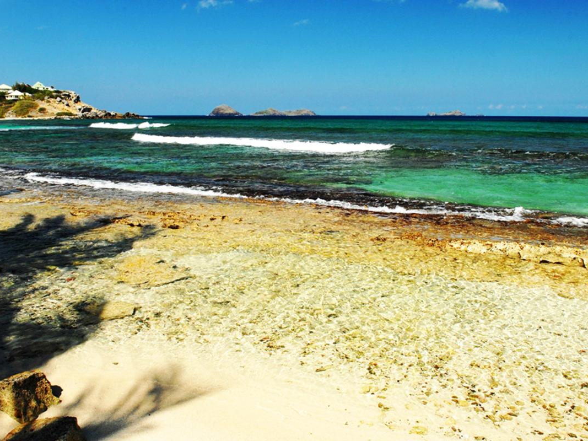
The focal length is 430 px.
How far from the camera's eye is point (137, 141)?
32.6 metres

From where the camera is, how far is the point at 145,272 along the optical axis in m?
6.04

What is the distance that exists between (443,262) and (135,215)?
664 cm

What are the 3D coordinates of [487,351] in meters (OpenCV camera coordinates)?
(1.85, 1.25, 4.09)

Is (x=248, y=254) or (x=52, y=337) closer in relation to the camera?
(x=52, y=337)

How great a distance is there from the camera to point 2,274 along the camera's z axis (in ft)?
19.3

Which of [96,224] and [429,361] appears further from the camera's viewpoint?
[96,224]

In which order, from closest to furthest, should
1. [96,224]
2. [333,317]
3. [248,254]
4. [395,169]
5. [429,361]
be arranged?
[429,361] < [333,317] < [248,254] < [96,224] < [395,169]

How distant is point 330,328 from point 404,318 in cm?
87

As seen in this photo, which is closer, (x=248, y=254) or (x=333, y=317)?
(x=333, y=317)

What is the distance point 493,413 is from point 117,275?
4767 mm

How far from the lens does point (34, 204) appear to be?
10696 millimetres

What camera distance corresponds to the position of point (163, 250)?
7.03 metres

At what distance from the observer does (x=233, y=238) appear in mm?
7754

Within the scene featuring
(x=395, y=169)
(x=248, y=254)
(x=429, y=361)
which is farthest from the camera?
(x=395, y=169)

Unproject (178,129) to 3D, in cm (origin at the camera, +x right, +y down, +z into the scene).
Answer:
(-1336, -1054, 5044)

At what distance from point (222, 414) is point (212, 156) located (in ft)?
67.5

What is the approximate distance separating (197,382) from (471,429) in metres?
2.20

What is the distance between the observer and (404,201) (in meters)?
11.7

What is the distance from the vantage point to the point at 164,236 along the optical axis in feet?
25.7

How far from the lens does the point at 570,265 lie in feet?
21.1

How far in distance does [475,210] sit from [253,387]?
8.69m

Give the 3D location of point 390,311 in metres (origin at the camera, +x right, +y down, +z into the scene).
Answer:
(1.11, 1.04, 4.90)
